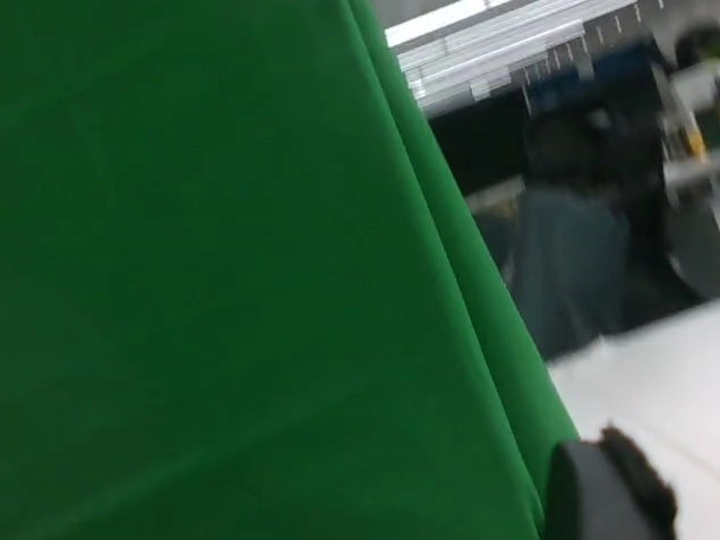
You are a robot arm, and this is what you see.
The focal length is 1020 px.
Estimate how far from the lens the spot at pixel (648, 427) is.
That's 106.2 cm.
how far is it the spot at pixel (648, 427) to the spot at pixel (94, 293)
Somewhere around 63.4 cm.
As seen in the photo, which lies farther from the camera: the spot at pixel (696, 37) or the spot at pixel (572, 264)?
That's the spot at pixel (696, 37).
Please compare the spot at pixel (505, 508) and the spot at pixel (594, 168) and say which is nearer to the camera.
The spot at pixel (505, 508), it seems.
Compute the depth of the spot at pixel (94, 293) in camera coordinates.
It's roughly 65.5 cm from the lens.
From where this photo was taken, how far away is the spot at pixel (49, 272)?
I'd say 65.2 cm.
